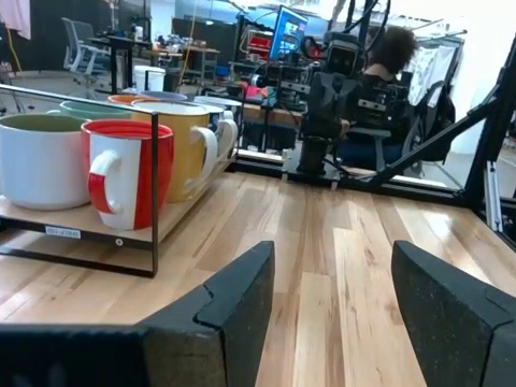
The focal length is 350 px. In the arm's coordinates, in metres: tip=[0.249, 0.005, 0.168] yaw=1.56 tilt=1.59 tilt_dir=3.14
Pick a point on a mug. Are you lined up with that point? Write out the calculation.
Mug: pixel (40, 172)
Spot straight below the gripper: below the picture
Gap right in the picture ≈ -0.282 m
Gap up in the picture ≈ 0.248 m
Picture right, in the arm's axes = (cos(yaw), sin(yaw)) = (cos(1.56), sin(1.56)) = (0.011, 1.000)
Picture up, in the arm's axes = (-sin(yaw), cos(yaw)) = (-1.000, 0.011)
Move = gap right × picture right + gap up × picture up = -0.282 × (0.011, 1.000) + 0.248 × (-1.000, 0.011) = (-0.251, -0.279) m
Target = tip + move = (0.249, 0.005) + (-0.251, -0.279) = (-0.002, -0.274) m
Length of the move = √((-0.251)² + (-0.279)²) = 0.375 m
Lined up (within 0.02 m)? 0.375 ≥ 0.02, so no
